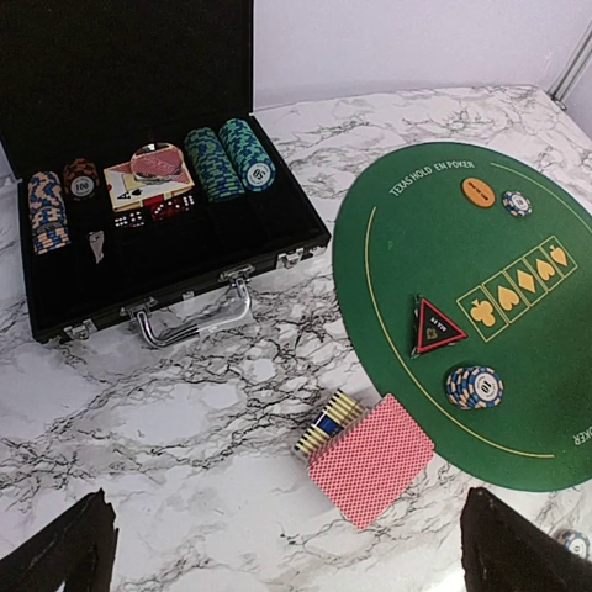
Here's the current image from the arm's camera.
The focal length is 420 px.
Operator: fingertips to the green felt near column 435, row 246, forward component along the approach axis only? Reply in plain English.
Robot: Moving straight along its axis, the tool tip reaches the level of the green felt near column 435, row 246 after 37.8 centimetres.
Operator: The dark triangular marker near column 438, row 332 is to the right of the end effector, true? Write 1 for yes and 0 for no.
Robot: 1
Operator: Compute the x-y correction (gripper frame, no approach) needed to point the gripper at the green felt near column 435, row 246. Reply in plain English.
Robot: To line the gripper up with the green felt near column 435, row 246 in its own frame, it should move 17.4 centimetres right and 4.1 centimetres down.
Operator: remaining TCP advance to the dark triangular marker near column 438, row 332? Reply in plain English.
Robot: The remaining forward travel before the fingers are even with the dark triangular marker near column 438, row 332 is 28.2 centimetres.
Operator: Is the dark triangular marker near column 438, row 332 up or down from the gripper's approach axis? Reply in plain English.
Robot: To aim directly at the dark triangular marker near column 438, row 332, the end effector must shift, in its own frame, down.
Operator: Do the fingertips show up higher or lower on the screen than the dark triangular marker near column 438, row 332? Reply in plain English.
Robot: In the image, the fingertips appear lower than the dark triangular marker near column 438, row 332.
